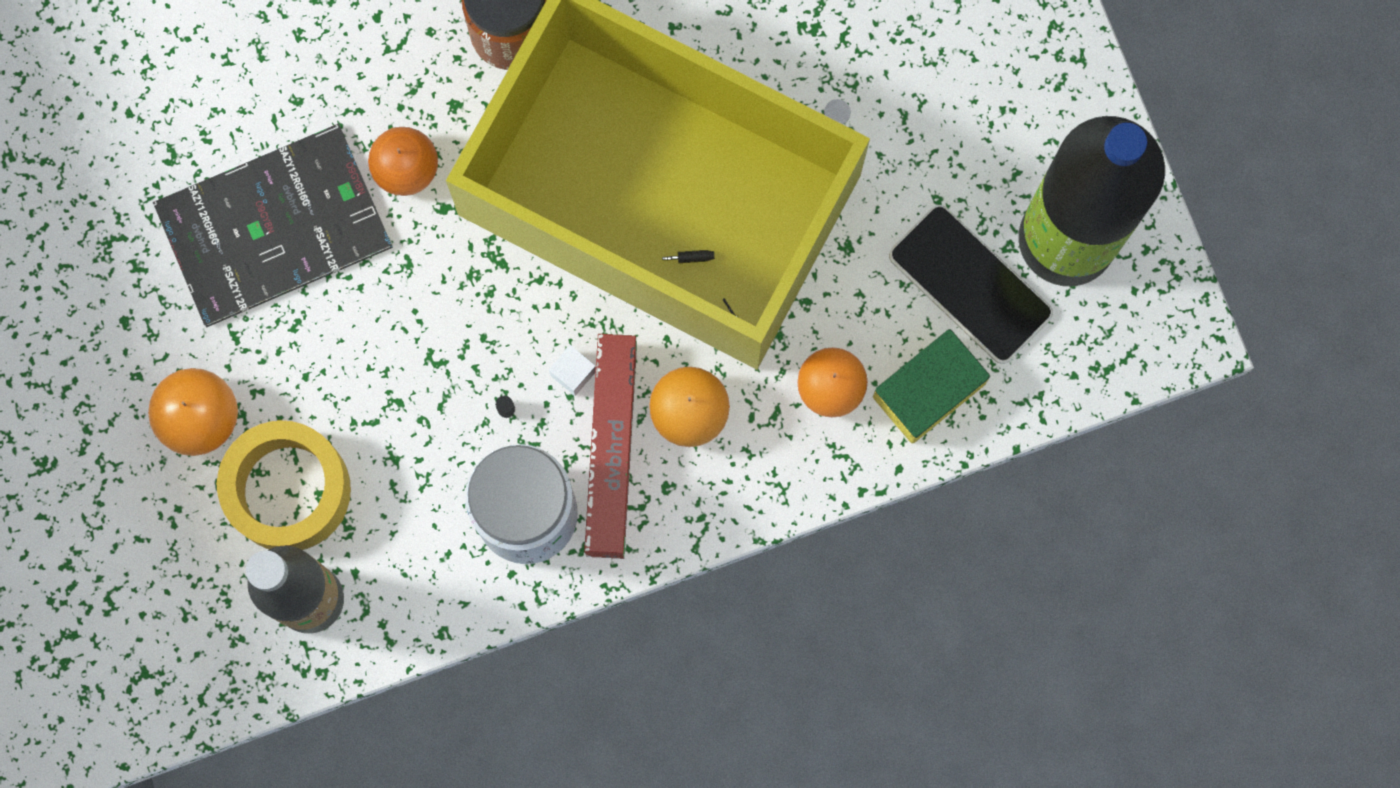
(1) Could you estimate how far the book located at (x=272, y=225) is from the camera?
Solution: 7.3 feet
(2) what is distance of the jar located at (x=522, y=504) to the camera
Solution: 6.8 feet
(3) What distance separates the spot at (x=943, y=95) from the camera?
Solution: 7.4 feet
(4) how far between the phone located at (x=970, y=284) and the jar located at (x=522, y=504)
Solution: 1.5 feet
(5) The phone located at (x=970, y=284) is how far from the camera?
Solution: 7.3 feet
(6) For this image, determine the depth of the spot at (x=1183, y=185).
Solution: 10.3 feet
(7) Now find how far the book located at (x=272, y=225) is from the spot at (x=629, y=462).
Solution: 1.3 feet
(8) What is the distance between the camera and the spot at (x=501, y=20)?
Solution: 7.1 feet
